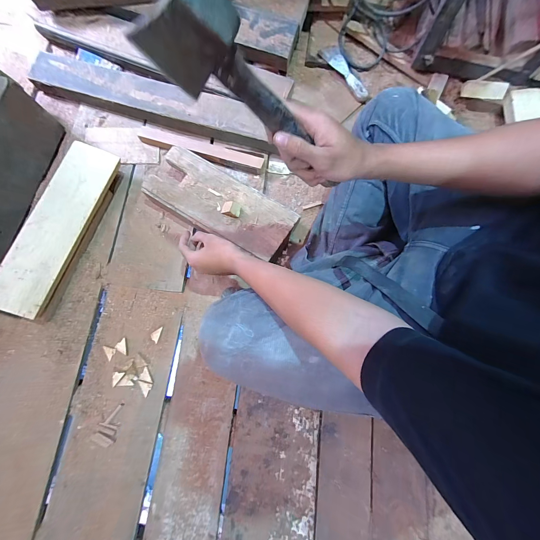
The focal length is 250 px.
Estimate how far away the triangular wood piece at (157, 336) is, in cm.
56.1
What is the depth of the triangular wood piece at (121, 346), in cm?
54.9
